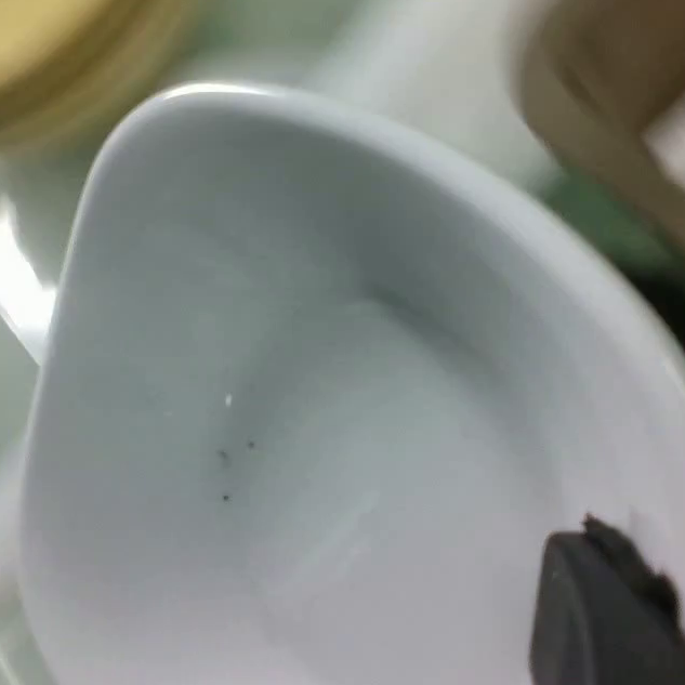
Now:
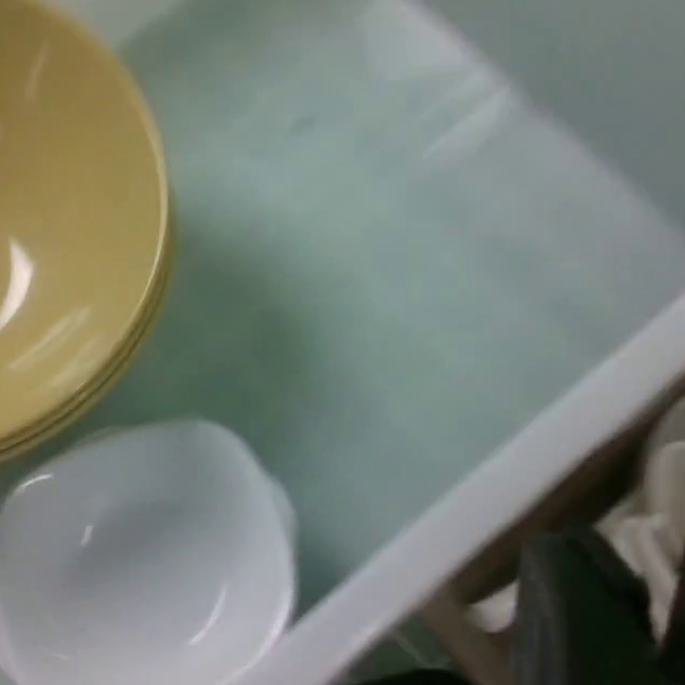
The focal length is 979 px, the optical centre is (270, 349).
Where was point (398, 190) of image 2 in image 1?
out of view
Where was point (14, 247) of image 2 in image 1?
out of view
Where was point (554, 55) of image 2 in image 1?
out of view
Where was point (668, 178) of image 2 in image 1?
out of view
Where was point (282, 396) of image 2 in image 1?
out of view
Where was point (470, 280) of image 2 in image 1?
out of view
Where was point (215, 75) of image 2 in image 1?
out of view
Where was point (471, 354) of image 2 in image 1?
out of view
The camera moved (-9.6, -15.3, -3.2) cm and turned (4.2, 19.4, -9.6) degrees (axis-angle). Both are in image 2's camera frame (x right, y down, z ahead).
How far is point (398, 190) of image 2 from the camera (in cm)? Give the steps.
In image 1: out of view, so can't triangulate
Estimated depth ~ 51.0 cm
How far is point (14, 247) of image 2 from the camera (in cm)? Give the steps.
In image 1: out of view, so can't triangulate
Estimated depth ~ 44.7 cm
